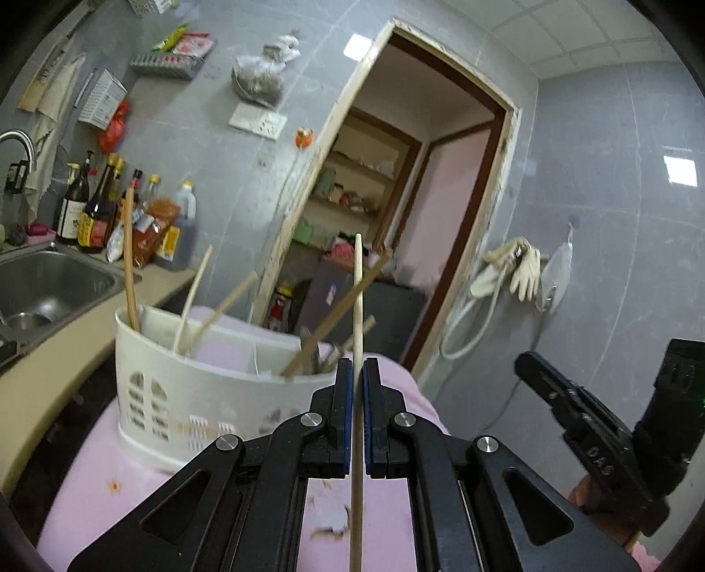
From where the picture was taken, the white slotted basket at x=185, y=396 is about 5.8 inches away.
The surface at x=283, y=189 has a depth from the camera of 30.0 inches.
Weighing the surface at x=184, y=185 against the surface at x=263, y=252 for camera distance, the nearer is the surface at x=184, y=185.
